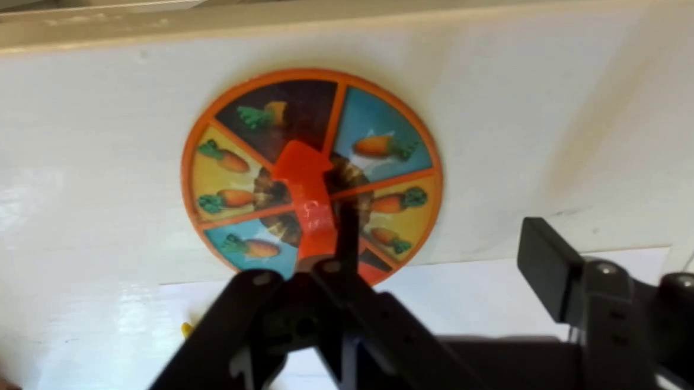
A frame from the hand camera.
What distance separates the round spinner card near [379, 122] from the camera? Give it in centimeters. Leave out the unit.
14.9

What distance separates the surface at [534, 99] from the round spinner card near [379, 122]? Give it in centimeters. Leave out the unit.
5.3

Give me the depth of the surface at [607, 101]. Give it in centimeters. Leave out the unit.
14.7

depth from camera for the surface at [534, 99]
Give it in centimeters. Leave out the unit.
14.6

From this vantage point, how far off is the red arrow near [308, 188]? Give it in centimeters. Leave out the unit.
15.2

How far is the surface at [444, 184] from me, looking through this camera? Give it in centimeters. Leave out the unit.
16.4

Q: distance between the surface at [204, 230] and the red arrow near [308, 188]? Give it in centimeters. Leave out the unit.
4.8

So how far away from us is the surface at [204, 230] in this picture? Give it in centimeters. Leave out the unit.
17.1

